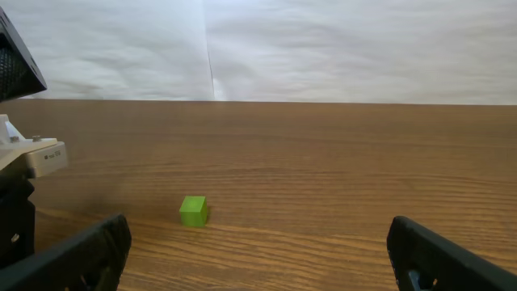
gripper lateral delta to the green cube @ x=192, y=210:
Left 3.2 in.
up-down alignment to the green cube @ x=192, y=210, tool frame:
Down 5.7 in.
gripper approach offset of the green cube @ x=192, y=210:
6.8 in.
